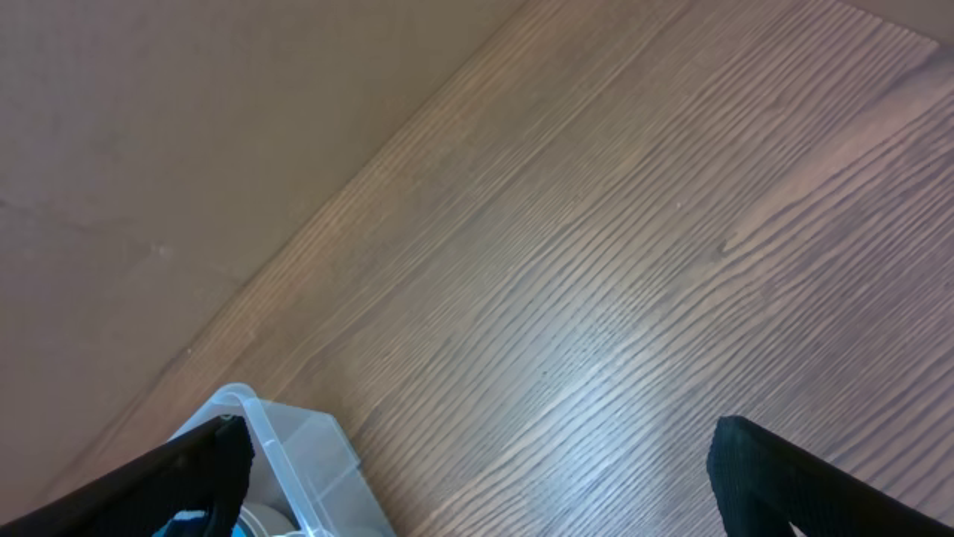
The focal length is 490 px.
Tell me whether the container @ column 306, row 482 is left or right of the end effector. left
Robot, how far up or down in your own frame do you need to shift to line up with the container? In m, please. Just the number. Count down as positive. 0.25
Would the gripper still be short of the container after advancing 0.4m in the direction it points? No.
